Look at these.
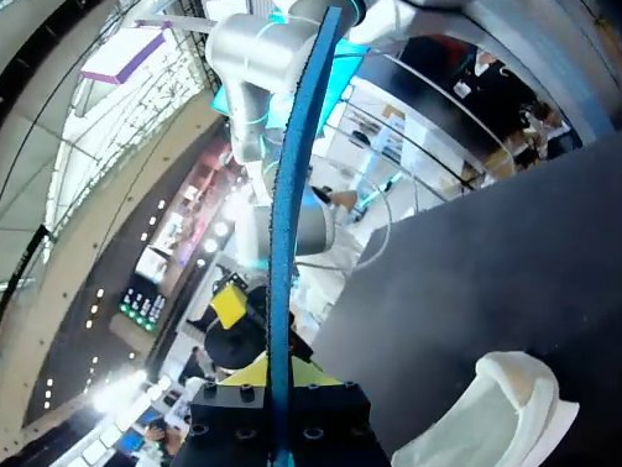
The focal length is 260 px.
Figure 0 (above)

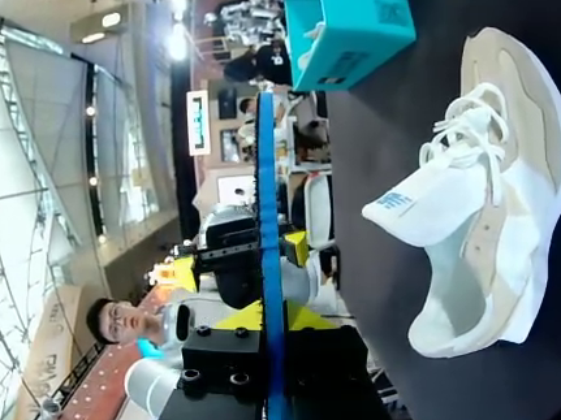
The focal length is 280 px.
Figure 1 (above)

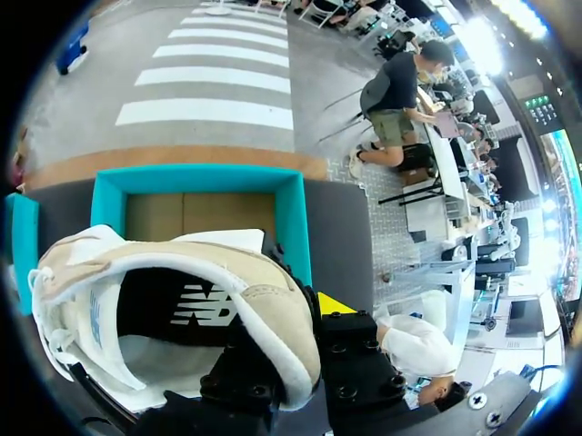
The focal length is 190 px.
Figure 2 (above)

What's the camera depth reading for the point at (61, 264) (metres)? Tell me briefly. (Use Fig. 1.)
Around 3.94 m.

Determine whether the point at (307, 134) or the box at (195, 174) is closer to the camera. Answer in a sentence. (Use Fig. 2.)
The box at (195, 174) is closer to the camera.

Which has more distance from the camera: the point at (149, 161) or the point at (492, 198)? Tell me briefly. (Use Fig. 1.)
Looks like the point at (149, 161).

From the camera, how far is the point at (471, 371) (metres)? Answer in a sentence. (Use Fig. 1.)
That's 0.24 m.

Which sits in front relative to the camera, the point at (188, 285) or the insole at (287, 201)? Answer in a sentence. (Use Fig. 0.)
That would be the insole at (287, 201).

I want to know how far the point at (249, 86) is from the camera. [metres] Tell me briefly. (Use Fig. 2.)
Roughly 1.29 m from the viewpoint.

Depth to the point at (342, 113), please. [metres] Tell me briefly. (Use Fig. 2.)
Approximately 1.75 m.

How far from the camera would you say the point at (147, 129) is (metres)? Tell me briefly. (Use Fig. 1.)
Somewhere near 6.01 m.

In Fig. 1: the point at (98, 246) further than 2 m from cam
yes

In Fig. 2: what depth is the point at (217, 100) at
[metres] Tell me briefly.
Roughly 1.15 m.

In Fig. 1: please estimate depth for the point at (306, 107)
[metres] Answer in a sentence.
The depth is 2.27 m.

